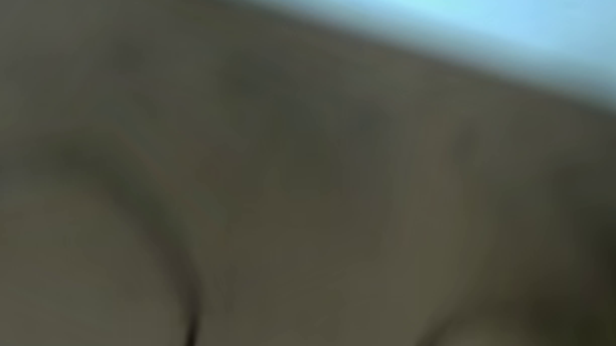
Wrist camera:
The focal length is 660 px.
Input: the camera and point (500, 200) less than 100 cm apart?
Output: yes
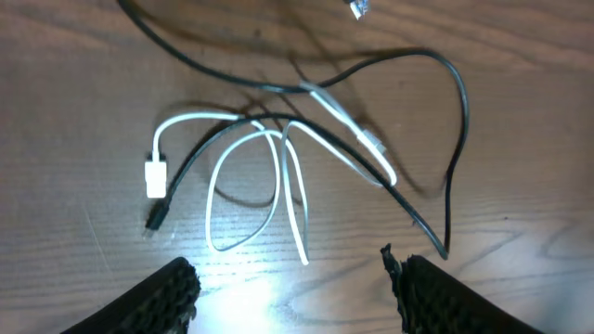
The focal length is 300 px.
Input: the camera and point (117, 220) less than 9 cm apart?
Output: no
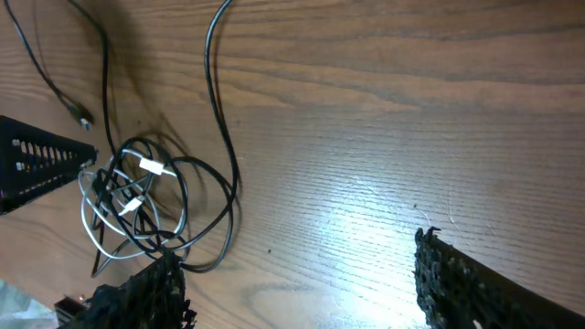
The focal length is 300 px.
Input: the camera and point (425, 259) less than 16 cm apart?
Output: yes
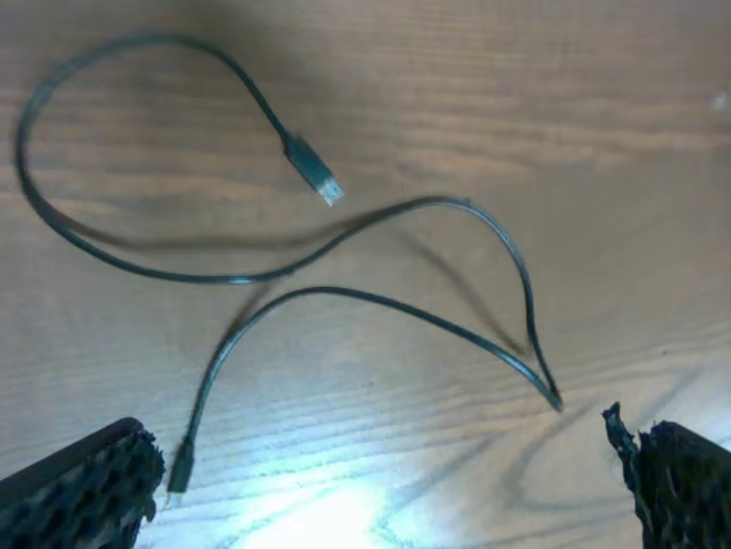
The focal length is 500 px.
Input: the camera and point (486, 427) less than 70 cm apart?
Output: yes
